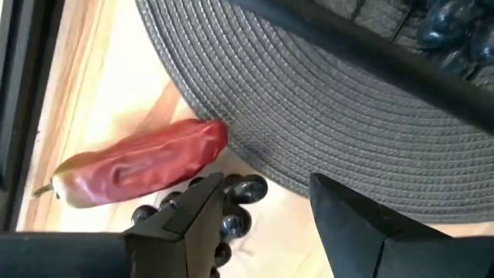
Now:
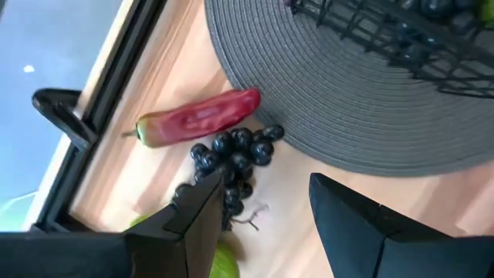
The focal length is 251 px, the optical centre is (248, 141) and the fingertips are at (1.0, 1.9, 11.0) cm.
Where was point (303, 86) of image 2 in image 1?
[296, 99]
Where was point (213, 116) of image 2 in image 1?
[160, 166]
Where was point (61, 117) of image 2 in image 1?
out of view
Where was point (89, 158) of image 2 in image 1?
[10, 223]
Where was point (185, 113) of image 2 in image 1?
[119, 162]
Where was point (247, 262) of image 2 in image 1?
out of view
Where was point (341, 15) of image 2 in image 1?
out of view
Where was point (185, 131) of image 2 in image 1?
[122, 189]
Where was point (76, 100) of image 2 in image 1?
out of view
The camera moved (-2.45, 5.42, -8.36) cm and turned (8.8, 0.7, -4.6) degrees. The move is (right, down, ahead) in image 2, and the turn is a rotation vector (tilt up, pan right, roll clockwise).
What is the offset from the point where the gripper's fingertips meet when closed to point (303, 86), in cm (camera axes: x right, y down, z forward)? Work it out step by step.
In image 1: (296, 99)
Lens distortion: small
Corrected for the turn = (296, 99) rotated by (-8.8, -0.7, 4.6) degrees = (294, 142)
Parallax in y = 142 - 86 = 56 px
Pixels from centre = 142 - 141 = 1 px
Depth = (focal length * move down - pixels from centre * move ahead) / parallax = (251 * 5.42 - 1 * (-8.36)) / 56 = (1360.42 - (-8.36)) / 56 = 1368.78 / 56 = 24.4 cm
Right of the camera = (x - centre x) * depth / focal length = (303 - 248) * 24.4 / 251 = 5.3 cm
Down from the camera = (y - centre y) * depth / focal length = (86 - 141) * 24.4 / 251 = -5.3 cm
From the fingertips = (right, down, depth) - fingertips = (5.3, -5.3, 24.4) - (1.0, 1.9, 11.0) = (4.3, -7.2, 13.4) cm
Between the fingers? no
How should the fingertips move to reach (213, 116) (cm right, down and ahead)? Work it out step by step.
In image 1: (160, 166)
Lens distortion: small
Corrected for the turn = (160, 166) rotated by (-8.8, -0.7, 4.6) degrees = (151, 198)
Parallax in y = 198 - 116 = 82 px
Pixels from centre = 198 - 141 = 57 px
Depth = (focal length * move down - pixels from centre * move ahead) / parallax = (251 * 5.42 - 57 * (-8.36)) / 82 = (1360.42 - (-476.52)) / 82 = 1836.94 / 82 = 22.4 cm
Right of the camera = (x - centre x) * depth / focal length = (213 - 248) * 22.4 / 251 = -3.1 cm
Down from the camera = (y - centre y) * depth / focal length = (116 - 141) * 22.4 / 251 = -2.2 cm
From the fingertips = (right, down, depth) - fingertips = (-3.1, -2.2, 22.4) - (1.0, 1.9, 11.0) = (-4.1, -4.1, 11.4) cm
Between the fingers? no
